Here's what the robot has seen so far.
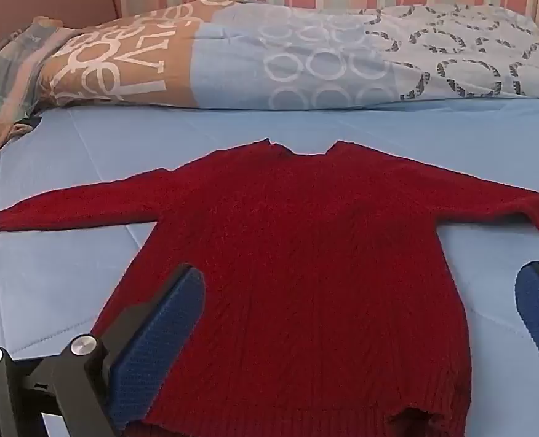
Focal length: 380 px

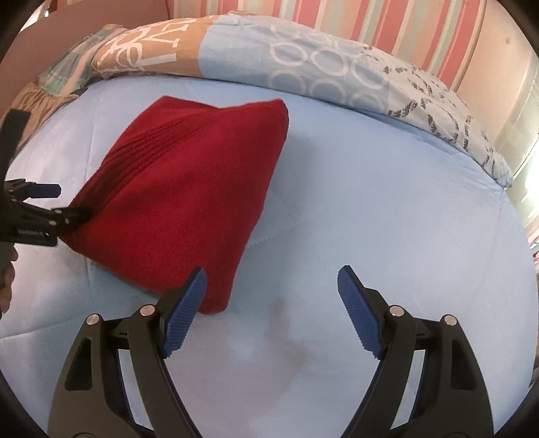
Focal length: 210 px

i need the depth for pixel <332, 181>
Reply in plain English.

Depth: 28.0 centimeters.

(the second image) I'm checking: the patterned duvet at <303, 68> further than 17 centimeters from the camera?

Yes.

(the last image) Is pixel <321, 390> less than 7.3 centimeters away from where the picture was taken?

No.

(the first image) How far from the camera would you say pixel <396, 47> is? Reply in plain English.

85.0 centimeters.

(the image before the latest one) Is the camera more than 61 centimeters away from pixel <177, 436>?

No.

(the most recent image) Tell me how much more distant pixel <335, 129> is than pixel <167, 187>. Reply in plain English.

I'd say 19.8 centimeters.

